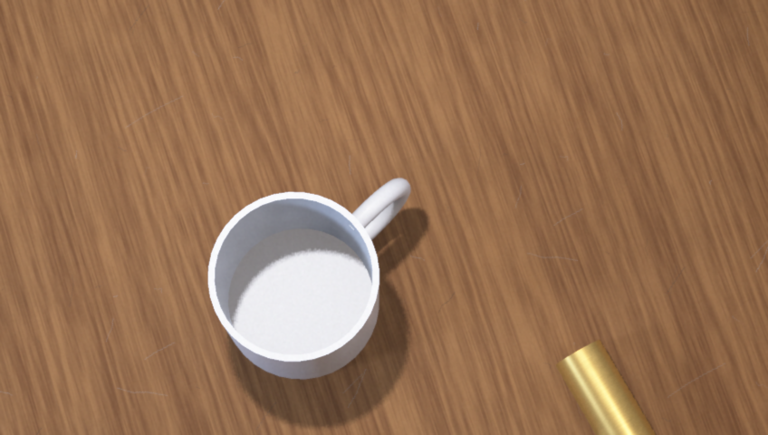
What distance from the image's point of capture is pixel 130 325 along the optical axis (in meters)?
0.96

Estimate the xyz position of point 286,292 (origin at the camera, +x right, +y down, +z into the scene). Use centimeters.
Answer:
(-5.2, 4.0, 96.5)

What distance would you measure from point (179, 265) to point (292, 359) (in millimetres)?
124

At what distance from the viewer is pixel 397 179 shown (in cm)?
91.4

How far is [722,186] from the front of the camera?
980 millimetres

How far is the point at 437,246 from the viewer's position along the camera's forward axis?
97.4 centimetres

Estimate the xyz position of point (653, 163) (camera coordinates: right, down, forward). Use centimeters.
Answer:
(14.6, -2.9, 98.2)

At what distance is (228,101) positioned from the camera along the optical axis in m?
0.99

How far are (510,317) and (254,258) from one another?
139mm

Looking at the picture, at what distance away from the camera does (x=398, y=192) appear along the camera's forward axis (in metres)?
0.91

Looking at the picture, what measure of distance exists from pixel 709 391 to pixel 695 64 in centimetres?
17.8

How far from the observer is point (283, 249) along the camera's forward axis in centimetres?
96.9

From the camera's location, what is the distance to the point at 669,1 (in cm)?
100.0

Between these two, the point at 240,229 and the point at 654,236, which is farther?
the point at 654,236

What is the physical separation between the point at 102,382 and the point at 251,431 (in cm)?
8.3

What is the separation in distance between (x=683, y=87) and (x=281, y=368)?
0.27 m

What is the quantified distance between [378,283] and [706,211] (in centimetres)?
20.3

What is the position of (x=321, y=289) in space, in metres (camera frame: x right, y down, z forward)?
(-0.033, 0.038, 0.965)

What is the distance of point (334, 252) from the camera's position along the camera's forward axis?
96.9 cm

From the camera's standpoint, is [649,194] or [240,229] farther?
[649,194]
